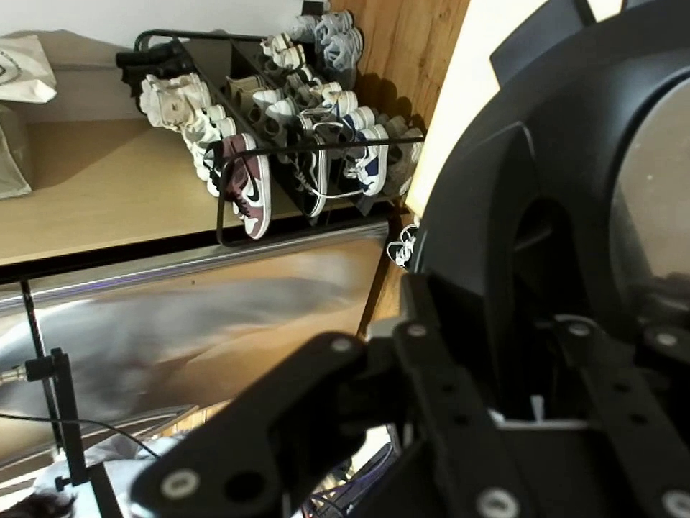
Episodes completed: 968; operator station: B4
[request] Judge whether the surface at (13, 303) lies more than 300 centimeters away from the camera.
[reply] Nope.
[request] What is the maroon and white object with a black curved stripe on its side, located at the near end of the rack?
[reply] A sneaker
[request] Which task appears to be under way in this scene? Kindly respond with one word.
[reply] Organizing
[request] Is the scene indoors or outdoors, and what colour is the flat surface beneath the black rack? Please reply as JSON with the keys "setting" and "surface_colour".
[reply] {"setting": "indoors", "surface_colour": "tan"}
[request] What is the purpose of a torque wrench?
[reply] A torque wrench is used to tighten a fastener to a specified torque.
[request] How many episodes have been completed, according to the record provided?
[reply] A total of 968 episodes have been completed.
[request] Between the surface at (242, 159) and the surface at (149, 93), what's closest to the camera?
[reply] The surface at (242, 159).
